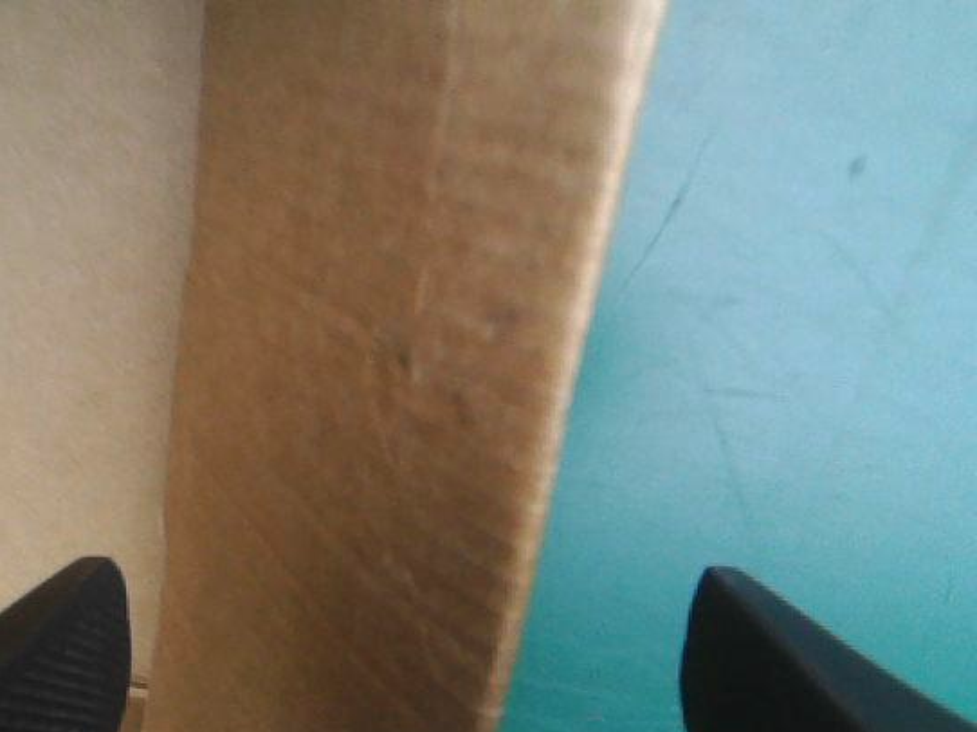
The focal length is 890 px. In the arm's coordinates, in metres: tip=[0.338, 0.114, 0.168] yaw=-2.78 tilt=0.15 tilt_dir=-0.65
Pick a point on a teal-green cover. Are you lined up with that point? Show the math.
Teal-green cover: pixel (774, 410)
Spot straight below the gripper: (433, 443)
Gap right in the image ~ 0.076 m
Gap up in the image ~ 0.010 m
Image right, in the arm's axes = (cos(yaw), sin(yaw)) = (cos(-2.78), sin(-2.78)) = (-0.935, -0.354)
Image up, in the arm's axes = (-sin(yaw), cos(yaw)) = (0.354, -0.935)
Move = gap right * image right + gap up * image up = 0.076 * (-0.935, -0.354) + 0.010 * (0.354, -0.935) = (-0.068, -0.036) m
New position = tip + move = (0.338, 0.114) + (-0.068, -0.036) = (0.270, 0.078) m
Length of the move = sqrt((-0.068)**2 + (-0.036)**2) = 0.077 m
Lined up (within 0.02 m)? 0.077 >= 0.02, so no
